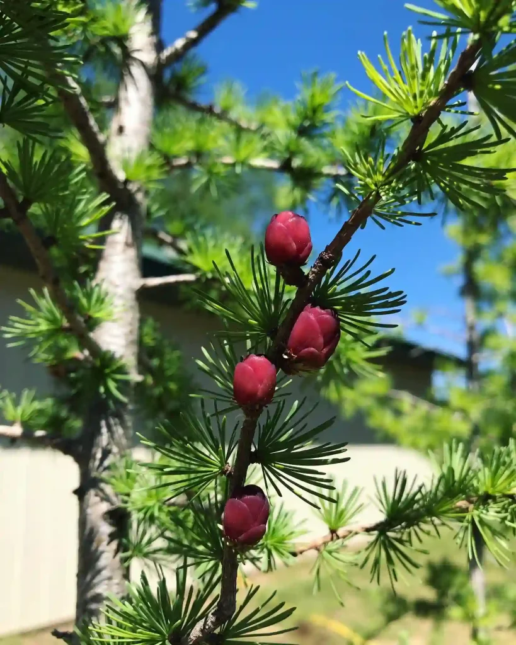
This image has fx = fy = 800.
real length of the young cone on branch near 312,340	14 mm
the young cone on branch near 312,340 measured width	9 mm
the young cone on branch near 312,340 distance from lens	150 mm
